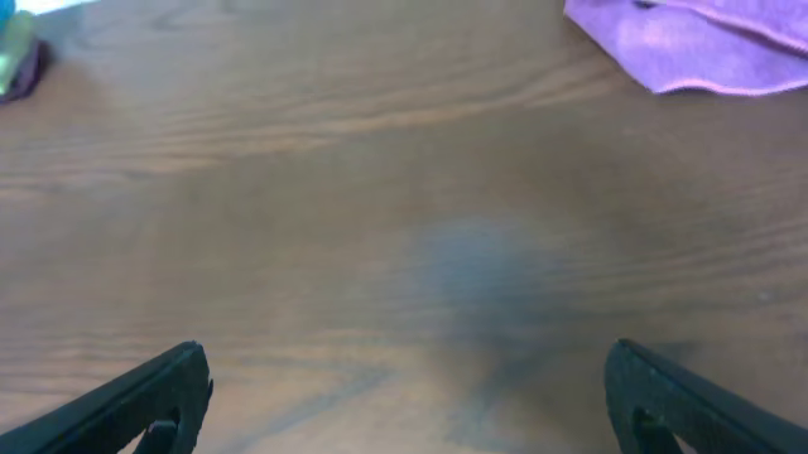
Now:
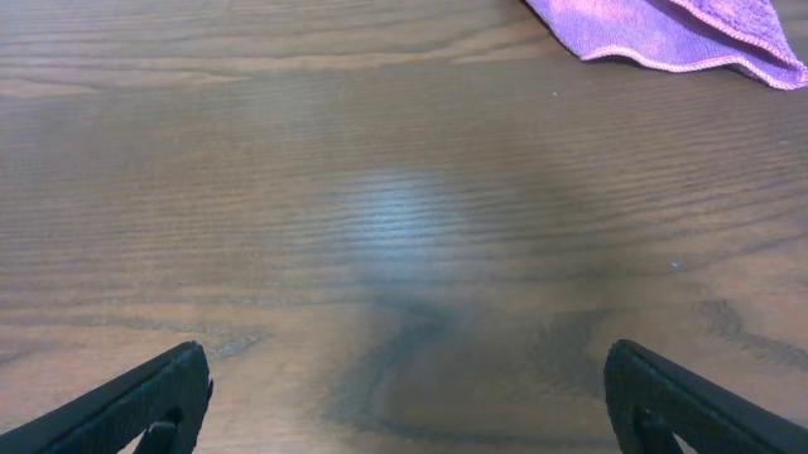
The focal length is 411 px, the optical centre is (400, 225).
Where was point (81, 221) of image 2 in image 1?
[228, 275]
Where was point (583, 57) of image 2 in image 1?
[655, 91]
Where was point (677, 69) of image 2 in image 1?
[756, 93]
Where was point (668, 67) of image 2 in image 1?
[746, 91]
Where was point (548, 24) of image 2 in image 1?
[617, 61]
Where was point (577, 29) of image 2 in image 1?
[646, 64]
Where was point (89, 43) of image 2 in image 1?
[211, 119]
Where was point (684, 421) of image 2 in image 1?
on the gripper
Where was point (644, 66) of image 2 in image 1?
[720, 94]
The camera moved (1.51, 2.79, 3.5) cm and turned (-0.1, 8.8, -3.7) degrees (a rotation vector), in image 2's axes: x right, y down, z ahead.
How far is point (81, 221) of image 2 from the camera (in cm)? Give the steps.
In image 1: (228, 275)
Lens distortion: small
Without the rotation = (228, 275) rotated by (0.1, -8.8, 3.7) degrees = (145, 264)
Shift in x = 145 - 81 = 64 px
Pixels from centre = 145 - 400 = -255 px
Depth = (focal length × move right - pixels from centre × move ahead) / shift = (411 × 1.51 - (-255) × 3.5) / 64 = (620.61 - (-892.5)) / 64 = 1513.11 / 64 = 23.6 cm
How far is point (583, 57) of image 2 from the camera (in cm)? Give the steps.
In image 1: (655, 91)
Lens distortion: small
Without the rotation = (655, 91) rotated by (0.1, -8.8, 3.7) degrees = (582, 114)
Shift in y = 114 - 57 = 57 px
Pixels from centre = 114 - 225 = -111 px
Depth = (focal length × move down - pixels from centre × move ahead) / shift = (411 × 2.79 - (-111) × 3.5) / 57 = (1146.69 - (-388.5)) / 57 = 1535.19 / 57 = 26.9 cm
